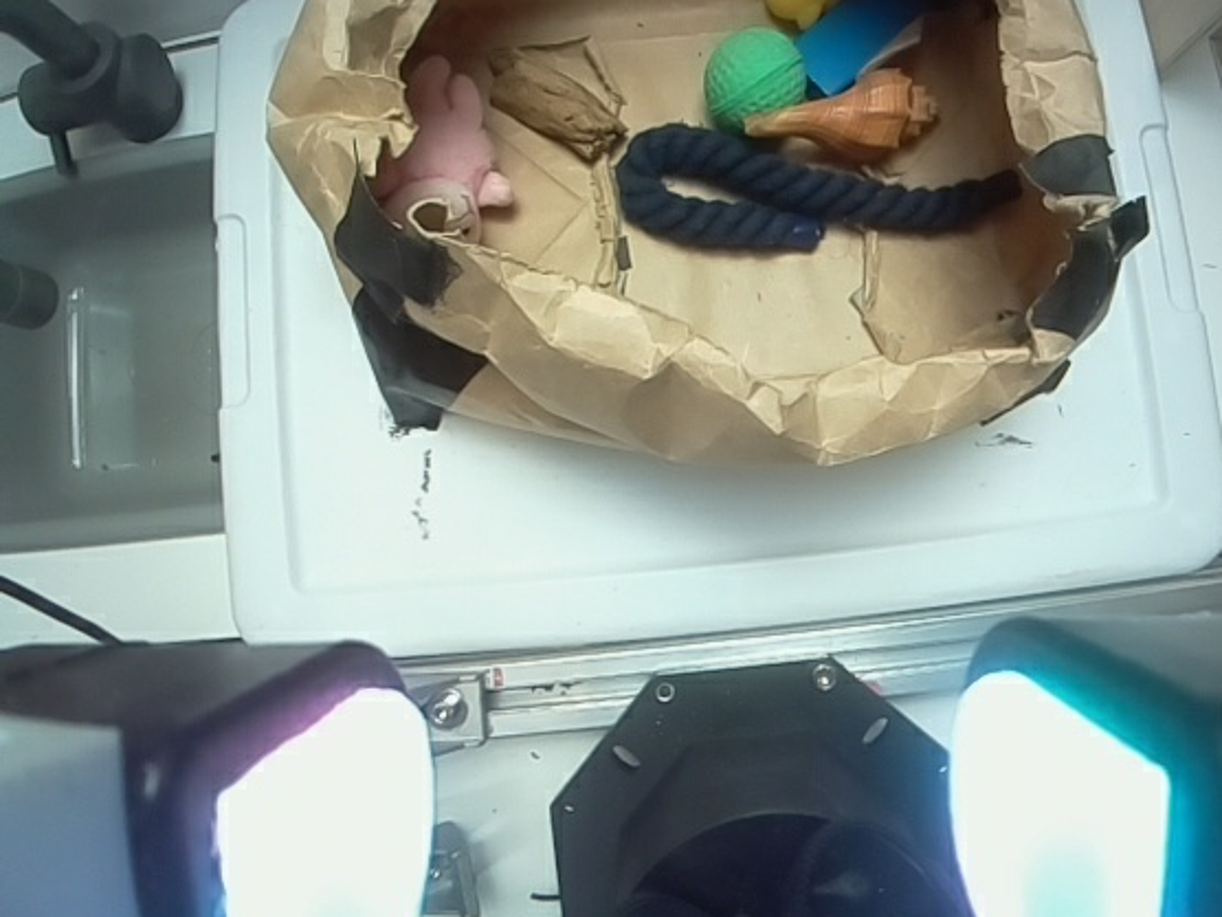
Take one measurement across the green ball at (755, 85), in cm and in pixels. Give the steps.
True span ~ 3.2 cm
Edge pixels: (732, 39), (769, 111)
Span in the image = sqrt((769 - 732)**2 + (111 - 39)**2) = 81 px
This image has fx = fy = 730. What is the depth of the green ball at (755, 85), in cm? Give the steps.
Depth = focal length * true span / span in the image = 730 * 3.2 / 81 = 28.8 cm
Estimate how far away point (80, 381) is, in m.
0.314
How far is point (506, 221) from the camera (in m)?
0.302
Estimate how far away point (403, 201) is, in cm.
27.5
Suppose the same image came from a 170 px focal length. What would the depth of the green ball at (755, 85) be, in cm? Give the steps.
Depth = focal length * true span / span in the image = 170 * 3.2 / 81 = 6.7 cm
